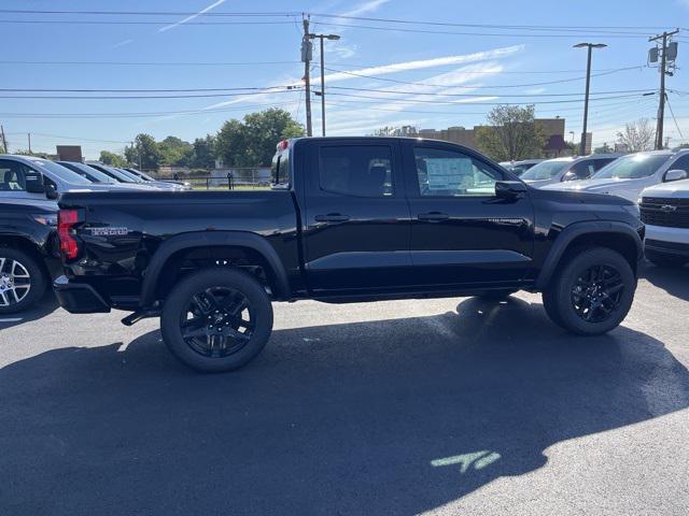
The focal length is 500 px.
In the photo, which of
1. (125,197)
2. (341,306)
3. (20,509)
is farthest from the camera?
(341,306)

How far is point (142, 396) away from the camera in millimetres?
3855

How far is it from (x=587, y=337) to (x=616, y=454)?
225 centimetres

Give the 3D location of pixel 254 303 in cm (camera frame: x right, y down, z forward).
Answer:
(-75, 38, 420)

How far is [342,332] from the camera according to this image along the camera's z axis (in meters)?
5.33

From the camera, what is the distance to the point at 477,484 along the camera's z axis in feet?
8.94

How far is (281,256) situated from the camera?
4195mm

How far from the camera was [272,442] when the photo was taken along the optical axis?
3.17 m

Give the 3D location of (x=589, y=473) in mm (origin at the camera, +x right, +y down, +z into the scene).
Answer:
(1363, 1201, 2801)

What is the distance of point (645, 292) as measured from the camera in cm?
683

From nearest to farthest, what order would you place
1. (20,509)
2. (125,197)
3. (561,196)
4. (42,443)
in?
(20,509)
(42,443)
(125,197)
(561,196)

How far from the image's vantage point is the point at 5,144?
2992 inches

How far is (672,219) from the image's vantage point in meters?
7.20

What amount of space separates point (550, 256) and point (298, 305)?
3141 mm

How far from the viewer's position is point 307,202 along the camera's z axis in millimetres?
4254

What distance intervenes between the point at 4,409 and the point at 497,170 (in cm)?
445

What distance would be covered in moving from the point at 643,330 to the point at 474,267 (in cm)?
214

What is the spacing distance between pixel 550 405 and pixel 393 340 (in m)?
1.78

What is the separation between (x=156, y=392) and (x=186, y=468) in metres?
1.16

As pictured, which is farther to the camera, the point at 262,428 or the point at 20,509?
the point at 262,428

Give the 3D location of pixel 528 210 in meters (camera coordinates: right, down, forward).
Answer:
(1.70, -0.44, 4.67)
